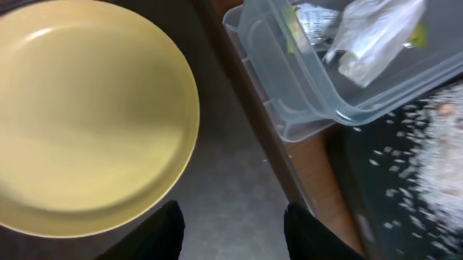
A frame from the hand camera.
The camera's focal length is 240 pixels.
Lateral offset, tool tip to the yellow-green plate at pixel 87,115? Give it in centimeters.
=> Something like 12.3cm left.
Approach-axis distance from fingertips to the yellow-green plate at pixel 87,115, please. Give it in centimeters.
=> 11.1cm forward.
